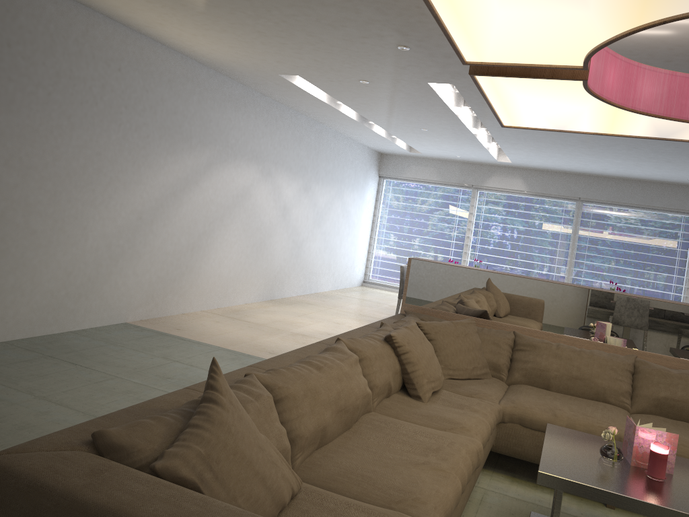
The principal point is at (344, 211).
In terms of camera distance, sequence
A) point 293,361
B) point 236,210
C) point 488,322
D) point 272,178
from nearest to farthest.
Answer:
point 293,361 → point 488,322 → point 236,210 → point 272,178

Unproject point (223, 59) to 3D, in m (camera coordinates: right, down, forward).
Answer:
(-1.13, -1.41, 5.51)

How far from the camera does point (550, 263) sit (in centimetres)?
1009

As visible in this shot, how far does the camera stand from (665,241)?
949 centimetres

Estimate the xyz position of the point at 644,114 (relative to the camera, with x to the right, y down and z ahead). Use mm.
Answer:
(1385, -446, 2742)

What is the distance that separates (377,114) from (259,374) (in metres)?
5.44

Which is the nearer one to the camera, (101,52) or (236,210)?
(101,52)

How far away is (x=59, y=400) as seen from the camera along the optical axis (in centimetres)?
326

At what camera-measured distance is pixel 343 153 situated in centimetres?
945

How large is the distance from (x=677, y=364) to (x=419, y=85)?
9.97 feet

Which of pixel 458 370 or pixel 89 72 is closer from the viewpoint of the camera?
pixel 458 370

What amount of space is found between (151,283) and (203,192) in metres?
1.10

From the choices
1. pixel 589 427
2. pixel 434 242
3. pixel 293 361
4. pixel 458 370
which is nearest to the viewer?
pixel 293 361

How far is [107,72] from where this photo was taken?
15.6ft

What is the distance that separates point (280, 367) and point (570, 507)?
1741 mm

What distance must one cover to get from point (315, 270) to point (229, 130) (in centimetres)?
329

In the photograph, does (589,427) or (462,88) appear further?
(462,88)

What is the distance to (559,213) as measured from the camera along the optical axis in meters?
10.1

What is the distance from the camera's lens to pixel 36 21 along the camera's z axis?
4.10 metres

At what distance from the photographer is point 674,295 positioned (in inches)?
370

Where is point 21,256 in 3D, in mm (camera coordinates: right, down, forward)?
(-2302, 317, 4236)

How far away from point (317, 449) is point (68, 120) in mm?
3435

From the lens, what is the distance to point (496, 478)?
3079 millimetres
